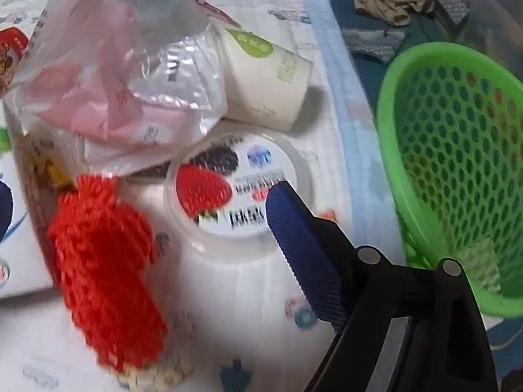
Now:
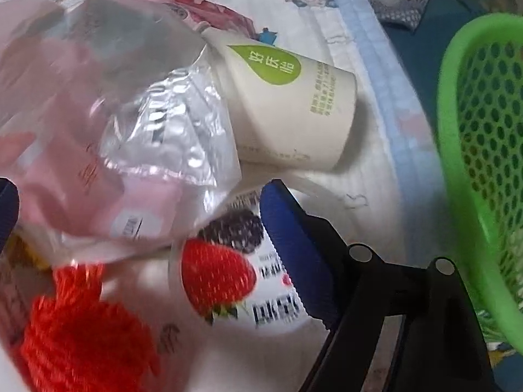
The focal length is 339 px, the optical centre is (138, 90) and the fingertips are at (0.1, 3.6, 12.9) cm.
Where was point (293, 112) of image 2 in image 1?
[265, 76]
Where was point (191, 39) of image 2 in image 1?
[202, 18]
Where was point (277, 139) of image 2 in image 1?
[252, 94]
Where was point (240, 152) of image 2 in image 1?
[227, 96]
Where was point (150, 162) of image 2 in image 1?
[165, 93]
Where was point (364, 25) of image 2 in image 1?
[329, 38]
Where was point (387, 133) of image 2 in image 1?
[336, 114]
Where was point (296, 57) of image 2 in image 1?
[270, 43]
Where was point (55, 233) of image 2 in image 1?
[82, 146]
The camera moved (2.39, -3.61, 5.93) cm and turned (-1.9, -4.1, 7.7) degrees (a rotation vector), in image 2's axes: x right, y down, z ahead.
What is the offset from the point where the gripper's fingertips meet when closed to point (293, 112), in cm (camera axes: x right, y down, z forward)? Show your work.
Same point in image 1: (265, 76)
Lens distortion: significant, but it mostly cancels in the depth
Without the rotation = (265, 76) rotated by (1.9, 4.1, -7.7) degrees = (290, 45)
Shift in y = 45 − 112 = -67 px
Pixels from centre = 45 − 90 = -45 px
Depth = (focal length × move down − pixels from centre × move ahead) ÷ shift = (339 × (-3.61) − (-45) × 5.93) ÷ (-67) = (-1223.79 − (-266.85)) ÷ (-67) = -956.94 ÷ (-67) = 14.3 cm
Right of the camera ≈ 7.0 cm
Down from the camera ≈ 1.0 cm
Offset = (right, down, depth) − fingertips = (7.0, 1.0, 14.3) − (0.1, 3.6, 12.9) = (6.9, -2.6, 1.4) cm
Between the fingers? no
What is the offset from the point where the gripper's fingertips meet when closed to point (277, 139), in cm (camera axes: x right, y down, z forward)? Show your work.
Same point in image 1: (252, 94)
Lens distortion: small
Without the rotation = (252, 94) rotated by (1.9, 4.1, -7.7) degrees = (278, 65)
Shift in y = 65 − 139 = -74 px
Pixels from centre = 65 − 90 = -25 px
Depth = (focal length × move down − pixels from centre × move ahead) ÷ shift = (339 × (-3.61) − (-25) × 5.93) ÷ (-74) = (-1223.79 − (-148.25)) ÷ (-74) = -1075.54 ÷ (-74) = 14.5 cm
Right of the camera ≈ 6.4 cm
Down from the camera ≈ 2.2 cm
Offset = (right, down, depth) − fingertips = (6.4, 2.2, 14.5) − (0.1, 3.6, 12.9) = (6.3, -1.4, 1.6) cm
Between the fingers? no
